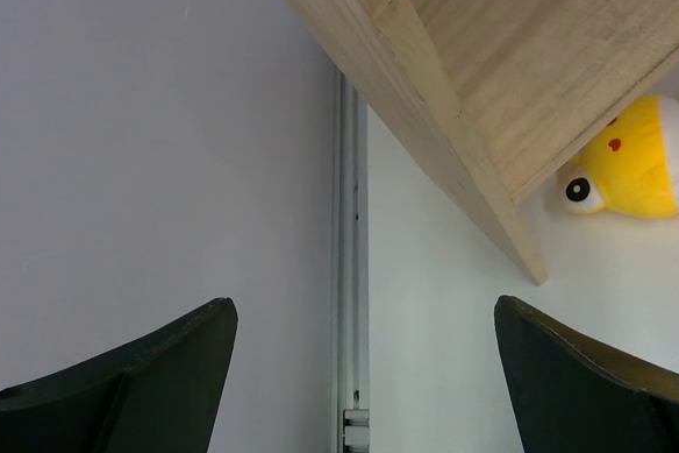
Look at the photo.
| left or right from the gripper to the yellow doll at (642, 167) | Right |
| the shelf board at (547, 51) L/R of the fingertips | Right |
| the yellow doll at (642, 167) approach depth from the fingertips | 22 cm |
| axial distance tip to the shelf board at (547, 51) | 22 cm |
